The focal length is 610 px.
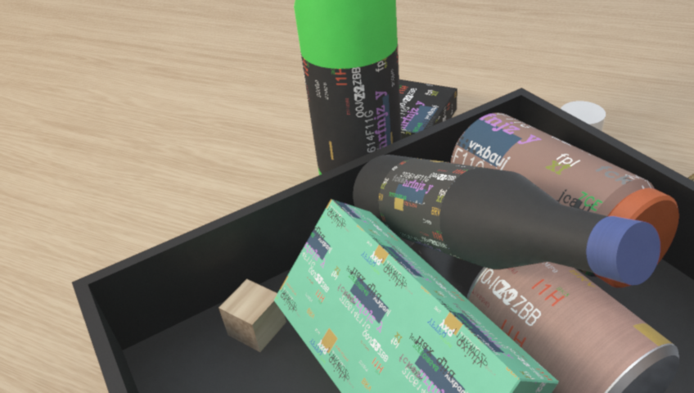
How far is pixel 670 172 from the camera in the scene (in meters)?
0.442

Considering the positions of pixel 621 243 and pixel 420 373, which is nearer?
pixel 621 243

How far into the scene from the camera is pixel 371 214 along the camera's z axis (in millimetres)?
440

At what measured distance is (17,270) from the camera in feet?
1.756

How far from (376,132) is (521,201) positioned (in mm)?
178

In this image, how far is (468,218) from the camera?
1.155 feet

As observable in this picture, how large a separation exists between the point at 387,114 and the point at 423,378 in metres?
0.227

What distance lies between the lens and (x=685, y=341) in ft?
1.367

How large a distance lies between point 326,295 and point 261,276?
0.350ft

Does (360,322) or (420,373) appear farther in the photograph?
(360,322)

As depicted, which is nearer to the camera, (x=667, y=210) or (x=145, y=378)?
(x=667, y=210)

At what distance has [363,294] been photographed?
0.374 meters

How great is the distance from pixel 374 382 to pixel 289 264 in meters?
0.168

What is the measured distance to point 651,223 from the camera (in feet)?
1.222

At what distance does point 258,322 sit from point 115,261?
17.7 centimetres

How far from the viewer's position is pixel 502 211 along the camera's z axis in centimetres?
33.9

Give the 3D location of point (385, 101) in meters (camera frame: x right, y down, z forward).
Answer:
(0.030, -0.074, 0.478)

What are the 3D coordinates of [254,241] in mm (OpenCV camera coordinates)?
(-70, 35, 467)

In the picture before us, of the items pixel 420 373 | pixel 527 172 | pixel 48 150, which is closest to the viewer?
pixel 420 373

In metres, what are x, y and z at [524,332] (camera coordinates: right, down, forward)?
(0.105, 0.080, 0.365)

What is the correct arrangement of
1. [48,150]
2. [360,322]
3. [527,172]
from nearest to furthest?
[360,322] → [527,172] → [48,150]

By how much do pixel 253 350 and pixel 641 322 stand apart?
10.08 inches

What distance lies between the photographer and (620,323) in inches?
13.55
